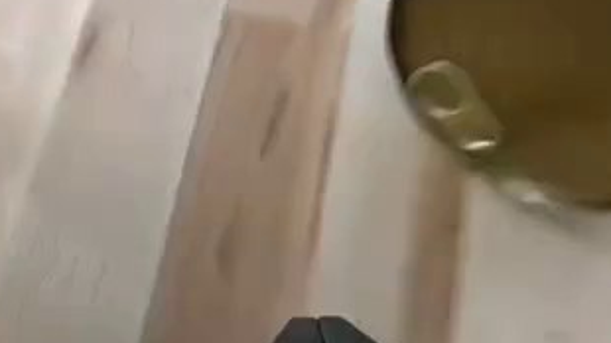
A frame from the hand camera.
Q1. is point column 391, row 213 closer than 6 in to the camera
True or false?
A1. false

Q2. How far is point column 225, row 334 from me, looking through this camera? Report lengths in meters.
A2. 0.176 m or so.

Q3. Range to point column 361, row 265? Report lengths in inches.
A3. The depth is 7.5 in.

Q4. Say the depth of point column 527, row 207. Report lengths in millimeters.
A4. It's 205 mm away.

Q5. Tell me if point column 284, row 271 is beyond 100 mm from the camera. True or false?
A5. true

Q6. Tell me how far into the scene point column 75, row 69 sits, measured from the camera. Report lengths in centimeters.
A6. I'd say 20.5 cm.

